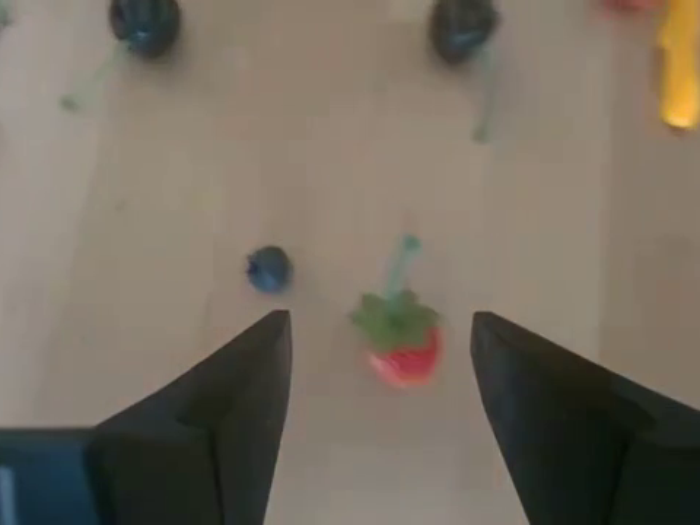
### How much farther from the camera is point (620,124) than the red strawberry near (404,353)? In inches, please. Format: JSON
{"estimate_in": 1.7}

### How much farther from the camera is point (696,105) than point (324,379)? In inches, please. Format: JSON
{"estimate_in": 1.2}

### What distance is point (48,204) from the camera at? In inches, please. Format: JSON
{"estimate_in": 6.3}

### Depth reading at point (484,168)? In inches, please. Format: JSON
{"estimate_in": 7.1}

### How far is point (565,255) from where the picture was taken? In inches, please. Format: JSON
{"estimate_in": 6.9}

### If I'm looking through this camera, how far away is point (209,260)? In inches, please. Format: JSON
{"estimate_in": 6.4}

